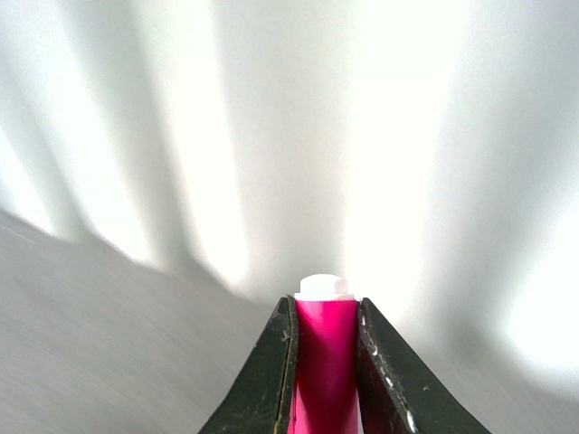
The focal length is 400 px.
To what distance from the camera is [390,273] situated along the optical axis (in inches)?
14.92

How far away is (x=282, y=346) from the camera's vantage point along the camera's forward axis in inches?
3.05

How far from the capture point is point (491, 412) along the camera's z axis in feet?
1.15

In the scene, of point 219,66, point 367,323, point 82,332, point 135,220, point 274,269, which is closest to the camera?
point 367,323

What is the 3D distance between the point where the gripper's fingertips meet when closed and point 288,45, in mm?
242

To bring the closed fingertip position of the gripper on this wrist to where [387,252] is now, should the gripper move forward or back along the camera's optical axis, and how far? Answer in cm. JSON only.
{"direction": "forward", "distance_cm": 27.6}

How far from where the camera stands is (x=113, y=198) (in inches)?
19.51

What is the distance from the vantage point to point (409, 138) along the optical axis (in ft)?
1.04

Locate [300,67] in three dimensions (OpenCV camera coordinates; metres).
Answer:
(0.008, -0.113, 0.300)

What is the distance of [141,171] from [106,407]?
0.768 ft

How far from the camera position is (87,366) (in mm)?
405

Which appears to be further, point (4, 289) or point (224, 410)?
point (4, 289)

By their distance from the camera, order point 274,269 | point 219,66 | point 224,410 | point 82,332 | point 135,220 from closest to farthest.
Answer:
point 224,410 < point 219,66 < point 274,269 < point 82,332 < point 135,220

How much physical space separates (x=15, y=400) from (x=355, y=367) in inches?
16.86

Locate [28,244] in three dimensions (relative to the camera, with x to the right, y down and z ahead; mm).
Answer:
(-412, 43, 608)

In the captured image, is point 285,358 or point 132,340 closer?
point 285,358

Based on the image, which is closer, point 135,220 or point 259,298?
point 259,298

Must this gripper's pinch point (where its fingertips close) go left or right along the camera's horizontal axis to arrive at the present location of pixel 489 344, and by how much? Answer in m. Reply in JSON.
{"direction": "right", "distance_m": 0.187}

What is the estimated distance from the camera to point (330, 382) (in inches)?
3.41

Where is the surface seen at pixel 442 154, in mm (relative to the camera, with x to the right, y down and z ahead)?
(112, -46, 290)

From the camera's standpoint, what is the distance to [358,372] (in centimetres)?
8.4

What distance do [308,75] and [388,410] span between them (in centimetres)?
27.6

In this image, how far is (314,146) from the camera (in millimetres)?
341

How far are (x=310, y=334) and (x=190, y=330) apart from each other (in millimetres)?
393

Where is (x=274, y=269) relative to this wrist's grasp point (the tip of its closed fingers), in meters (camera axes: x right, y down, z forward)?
(-0.022, 0.031, 0.312)

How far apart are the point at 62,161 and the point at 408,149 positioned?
0.42m
